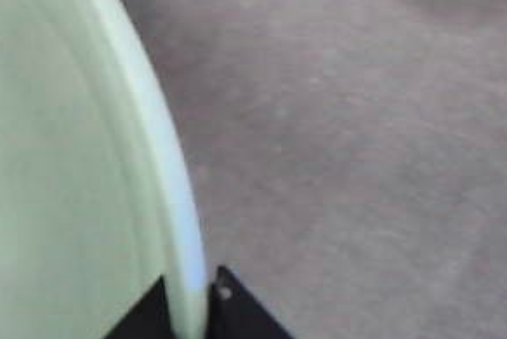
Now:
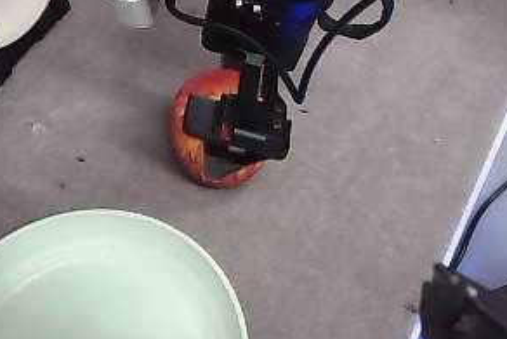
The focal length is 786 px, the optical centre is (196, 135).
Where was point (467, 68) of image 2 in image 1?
out of view
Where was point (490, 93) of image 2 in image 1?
out of view
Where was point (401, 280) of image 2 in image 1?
out of view
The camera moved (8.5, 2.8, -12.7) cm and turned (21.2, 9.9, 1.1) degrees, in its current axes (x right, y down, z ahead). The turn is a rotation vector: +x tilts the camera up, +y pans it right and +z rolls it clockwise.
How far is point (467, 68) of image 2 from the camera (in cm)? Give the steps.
Match in image 1: out of view, so can't triangulate
Depth ≈ 58.1 cm
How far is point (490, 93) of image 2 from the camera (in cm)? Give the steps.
Match in image 1: out of view, so can't triangulate
Depth ≈ 56.7 cm
